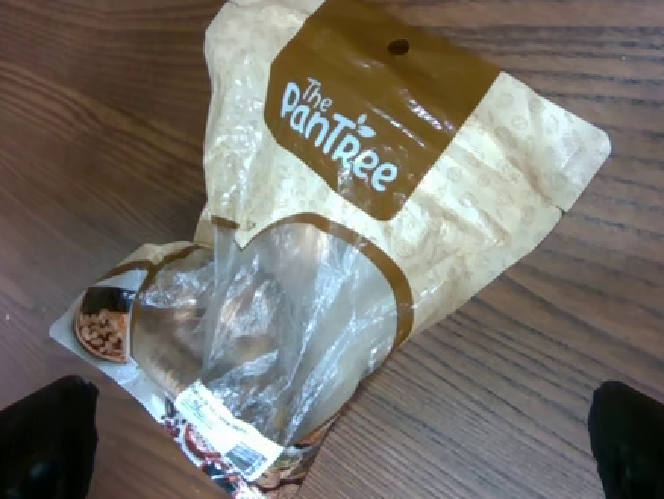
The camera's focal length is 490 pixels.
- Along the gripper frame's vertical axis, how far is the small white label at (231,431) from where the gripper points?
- 3.7 inches down
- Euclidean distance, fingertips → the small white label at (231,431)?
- 5.3 inches
